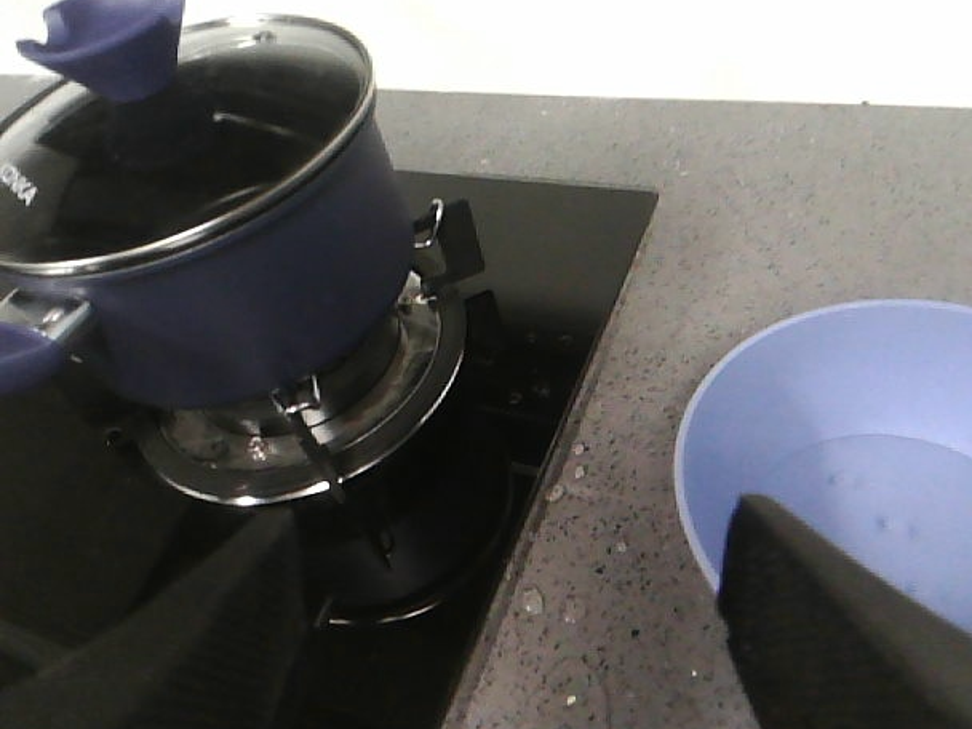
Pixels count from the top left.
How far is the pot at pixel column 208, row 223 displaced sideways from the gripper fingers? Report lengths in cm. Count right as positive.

-9.9

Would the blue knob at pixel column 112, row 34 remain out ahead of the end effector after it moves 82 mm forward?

yep

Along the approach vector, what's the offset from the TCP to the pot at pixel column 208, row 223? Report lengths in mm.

157

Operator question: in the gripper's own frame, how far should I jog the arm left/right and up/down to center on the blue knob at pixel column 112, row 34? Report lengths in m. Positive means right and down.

[-0.141, -0.076]

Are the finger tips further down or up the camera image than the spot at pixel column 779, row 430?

down

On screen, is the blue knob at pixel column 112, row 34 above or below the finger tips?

above

